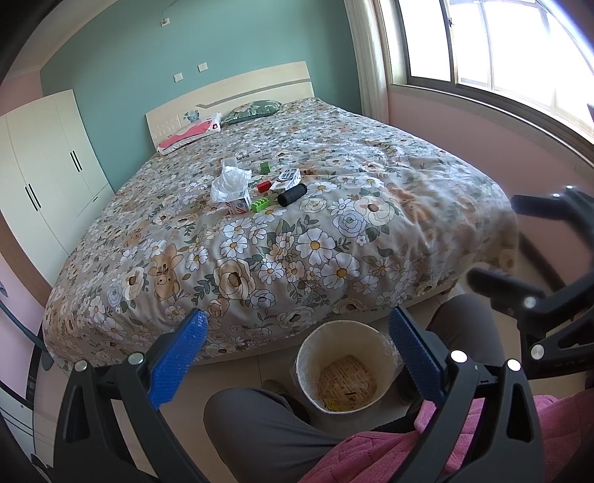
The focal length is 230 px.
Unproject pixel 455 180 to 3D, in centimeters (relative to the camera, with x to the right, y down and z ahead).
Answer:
(44.6, -19.2, 52.2)

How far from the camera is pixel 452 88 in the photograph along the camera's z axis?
111.3cm

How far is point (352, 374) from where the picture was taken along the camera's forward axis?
0.70 metres

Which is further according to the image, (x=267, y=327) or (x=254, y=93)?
(x=254, y=93)

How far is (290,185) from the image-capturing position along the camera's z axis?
1.954ft

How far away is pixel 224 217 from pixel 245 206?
0.07m

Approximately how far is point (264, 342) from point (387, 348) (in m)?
0.32

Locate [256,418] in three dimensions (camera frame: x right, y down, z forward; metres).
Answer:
(-0.071, 0.281, 0.290)

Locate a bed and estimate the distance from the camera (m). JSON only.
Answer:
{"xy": [282, 223], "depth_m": 0.493}

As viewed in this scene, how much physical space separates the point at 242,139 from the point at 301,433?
141.8 centimetres

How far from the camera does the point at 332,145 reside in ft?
2.75

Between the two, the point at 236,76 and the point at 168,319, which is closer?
the point at 168,319

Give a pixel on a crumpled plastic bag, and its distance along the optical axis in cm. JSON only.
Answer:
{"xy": [230, 180], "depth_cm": 63.7}

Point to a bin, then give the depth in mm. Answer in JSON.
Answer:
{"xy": [343, 368], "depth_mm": 723}

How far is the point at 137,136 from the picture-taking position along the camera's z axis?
1.86 metres

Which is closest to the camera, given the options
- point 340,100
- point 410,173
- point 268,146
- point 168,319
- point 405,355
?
point 405,355

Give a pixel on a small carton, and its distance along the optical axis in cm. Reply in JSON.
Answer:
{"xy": [238, 204], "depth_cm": 56.6}

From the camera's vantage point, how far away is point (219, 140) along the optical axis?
1438 mm

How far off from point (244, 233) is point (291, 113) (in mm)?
1598

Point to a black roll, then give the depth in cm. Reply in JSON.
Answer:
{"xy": [292, 194], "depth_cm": 54.5}

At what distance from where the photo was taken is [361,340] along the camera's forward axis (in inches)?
23.84

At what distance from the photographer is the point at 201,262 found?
46.3cm

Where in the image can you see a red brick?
(264, 186)
